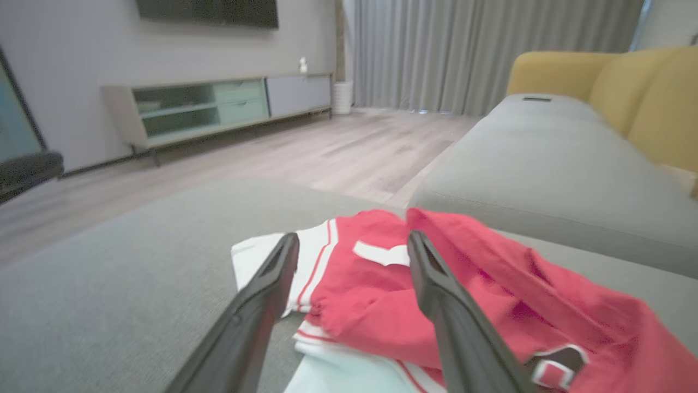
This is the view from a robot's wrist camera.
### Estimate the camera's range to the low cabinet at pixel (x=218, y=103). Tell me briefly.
About 1.97 m.

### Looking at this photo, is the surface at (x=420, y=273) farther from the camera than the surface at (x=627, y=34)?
no

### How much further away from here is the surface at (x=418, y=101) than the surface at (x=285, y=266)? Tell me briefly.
3.47 m behind.

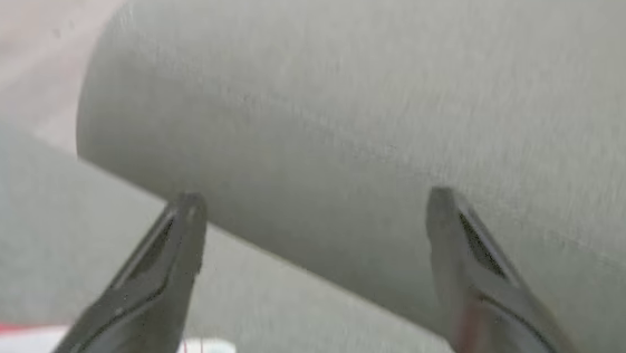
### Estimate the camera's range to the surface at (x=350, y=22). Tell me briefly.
About 0.40 m.

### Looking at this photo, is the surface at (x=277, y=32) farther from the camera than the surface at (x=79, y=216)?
yes

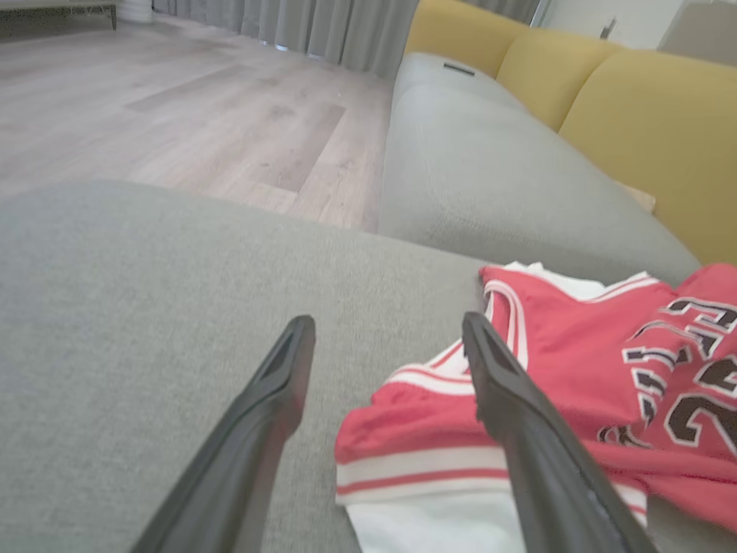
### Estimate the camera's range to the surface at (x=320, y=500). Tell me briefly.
About 0.15 m.

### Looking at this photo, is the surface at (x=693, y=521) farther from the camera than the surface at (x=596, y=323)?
no

